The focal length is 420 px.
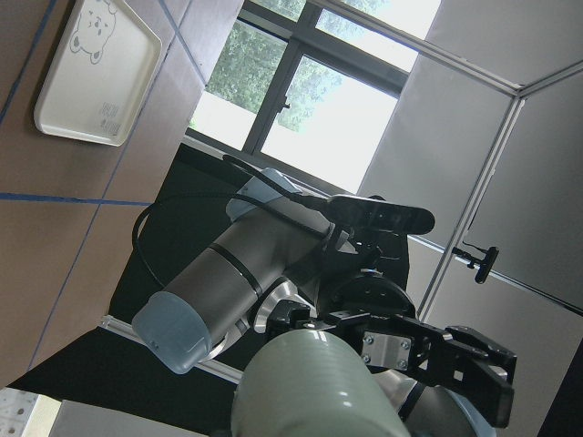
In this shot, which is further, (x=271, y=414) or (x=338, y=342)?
(x=338, y=342)

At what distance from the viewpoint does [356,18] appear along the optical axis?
4.212ft

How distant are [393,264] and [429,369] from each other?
124mm

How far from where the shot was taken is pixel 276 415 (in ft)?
0.436

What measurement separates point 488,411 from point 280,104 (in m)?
2.445

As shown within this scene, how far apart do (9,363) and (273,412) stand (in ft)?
2.895

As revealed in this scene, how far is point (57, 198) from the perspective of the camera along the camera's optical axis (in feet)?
2.359

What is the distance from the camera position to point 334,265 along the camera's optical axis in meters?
0.385

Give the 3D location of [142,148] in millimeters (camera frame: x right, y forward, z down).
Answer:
(-357, 1014, -173)

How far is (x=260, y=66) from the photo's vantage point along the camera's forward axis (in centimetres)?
253.7

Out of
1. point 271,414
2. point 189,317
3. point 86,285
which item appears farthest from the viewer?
point 86,285

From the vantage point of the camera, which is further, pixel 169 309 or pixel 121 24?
pixel 121 24

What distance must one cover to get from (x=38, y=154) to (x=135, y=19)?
0.277 meters

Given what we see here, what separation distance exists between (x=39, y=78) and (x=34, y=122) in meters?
0.062

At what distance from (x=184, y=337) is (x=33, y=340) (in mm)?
623

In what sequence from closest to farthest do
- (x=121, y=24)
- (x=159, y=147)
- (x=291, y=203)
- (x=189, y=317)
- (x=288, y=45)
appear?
(x=189, y=317), (x=291, y=203), (x=121, y=24), (x=159, y=147), (x=288, y=45)

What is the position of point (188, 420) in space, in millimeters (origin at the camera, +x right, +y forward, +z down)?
(-411, 1674, 789)

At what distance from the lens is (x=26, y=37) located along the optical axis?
0.488 meters

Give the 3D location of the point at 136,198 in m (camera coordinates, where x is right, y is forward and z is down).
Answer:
(-0.415, 1.128, -0.059)

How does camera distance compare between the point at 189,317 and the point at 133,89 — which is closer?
the point at 189,317

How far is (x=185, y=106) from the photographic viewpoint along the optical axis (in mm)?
1205

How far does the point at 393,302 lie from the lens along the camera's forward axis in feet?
1.136

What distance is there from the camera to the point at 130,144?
92.8 cm
